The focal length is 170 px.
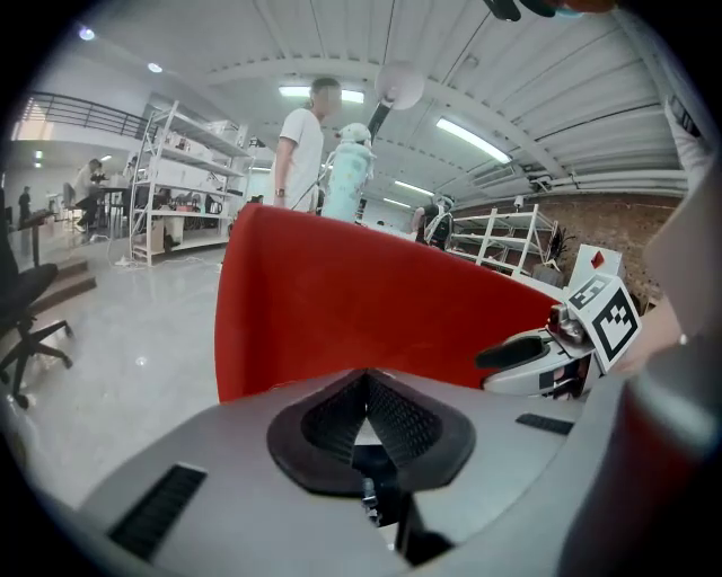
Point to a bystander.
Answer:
[304, 140]

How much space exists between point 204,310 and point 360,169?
58.68 inches

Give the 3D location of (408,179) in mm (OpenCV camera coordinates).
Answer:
(1421, -3290, 4657)

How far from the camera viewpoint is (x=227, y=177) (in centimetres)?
259.6

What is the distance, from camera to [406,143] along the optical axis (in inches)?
112.61

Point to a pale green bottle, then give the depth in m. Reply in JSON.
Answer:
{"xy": [346, 169], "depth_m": 0.297}

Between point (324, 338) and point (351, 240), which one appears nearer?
point (351, 240)

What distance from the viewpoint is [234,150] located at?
6.896ft

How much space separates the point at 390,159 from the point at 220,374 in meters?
4.982

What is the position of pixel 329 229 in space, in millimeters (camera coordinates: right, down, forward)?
(-44, -76, 218)

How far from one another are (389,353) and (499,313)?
229mm

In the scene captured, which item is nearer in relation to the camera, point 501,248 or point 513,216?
point 513,216

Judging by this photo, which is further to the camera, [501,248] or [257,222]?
[501,248]

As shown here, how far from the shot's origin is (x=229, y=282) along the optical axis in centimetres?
20.3

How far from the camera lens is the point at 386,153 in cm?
349.4

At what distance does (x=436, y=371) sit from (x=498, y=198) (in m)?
4.713

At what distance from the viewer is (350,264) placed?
23.4 cm

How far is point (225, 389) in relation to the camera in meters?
0.214

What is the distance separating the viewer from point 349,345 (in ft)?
0.907
